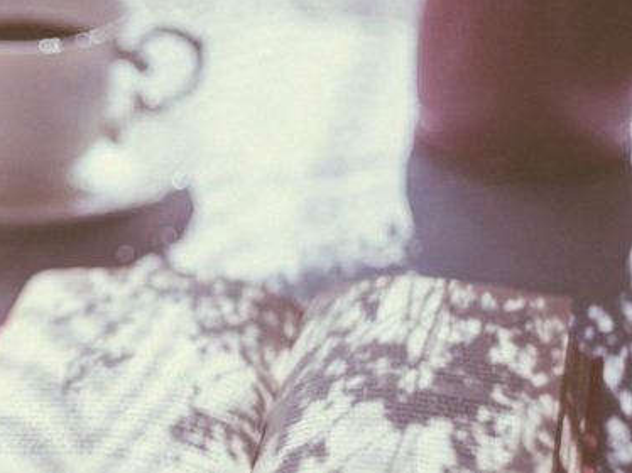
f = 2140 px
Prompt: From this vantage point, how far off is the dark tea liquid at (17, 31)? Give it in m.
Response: about 0.904 meters

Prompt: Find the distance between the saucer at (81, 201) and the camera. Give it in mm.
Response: about 858 millimeters

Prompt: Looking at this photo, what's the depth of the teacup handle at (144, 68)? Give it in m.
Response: about 0.904 meters

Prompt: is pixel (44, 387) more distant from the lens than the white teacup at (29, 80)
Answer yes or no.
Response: no

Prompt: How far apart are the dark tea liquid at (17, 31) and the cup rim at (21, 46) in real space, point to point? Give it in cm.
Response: about 5.8 centimeters

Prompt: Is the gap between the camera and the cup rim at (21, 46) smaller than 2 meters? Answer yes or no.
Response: yes

